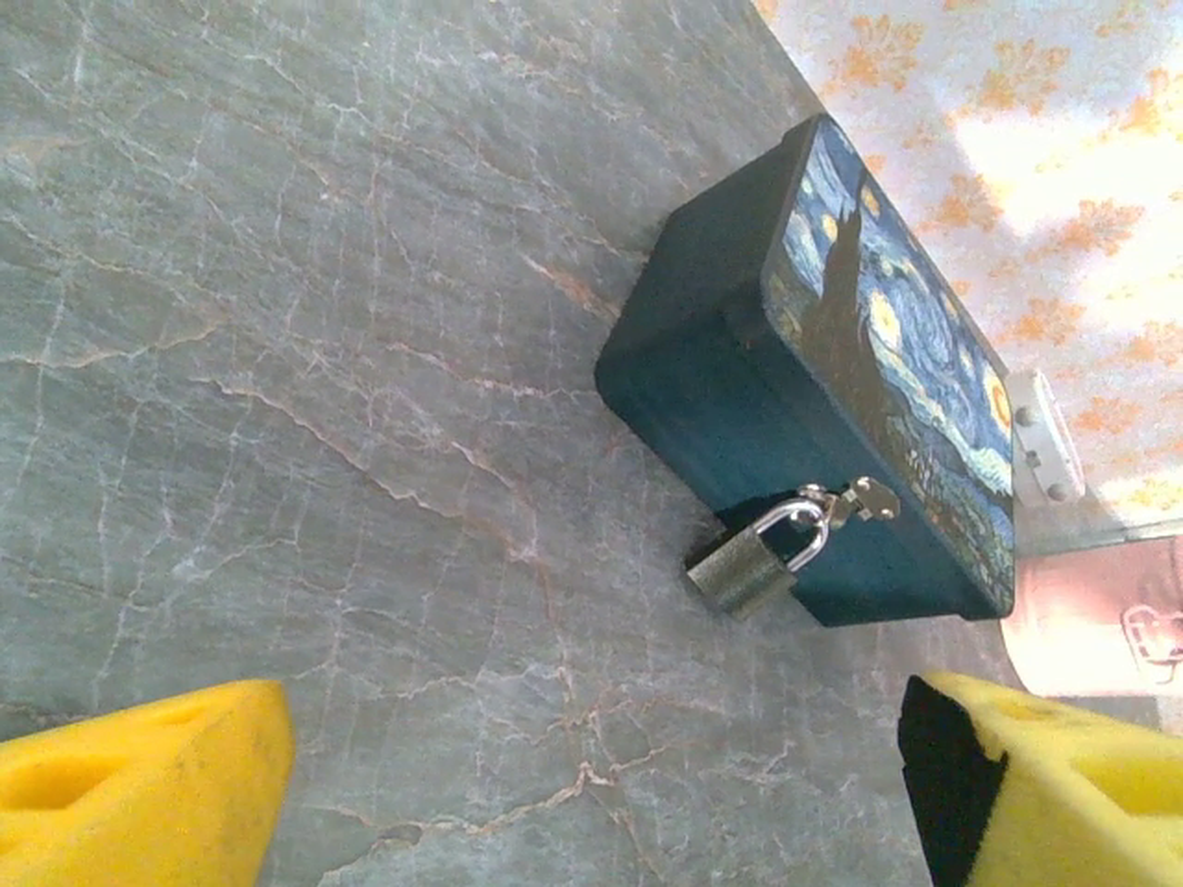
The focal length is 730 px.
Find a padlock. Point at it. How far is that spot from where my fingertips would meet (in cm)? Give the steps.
Where the fingertips would meet: at (591, 714), depth ≈ 9.4 cm
Padlock: at (742, 573), depth ≈ 25.8 cm
Ahead = object depth - fingertip depth = 25.8 - 9.4 = 16.4 cm
Right of the fingertips ≈ 5.5 cm
Down from the fingertips ≈ 1.1 cm
Distance = sqrt(ahead^2 + right^2 + down^2) = sqrt(16.4^2 + 5.5^2 + 1.1^2) = 17.3 cm
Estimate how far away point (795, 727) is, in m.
0.287
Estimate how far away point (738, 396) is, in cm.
23.2
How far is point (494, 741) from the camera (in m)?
0.195
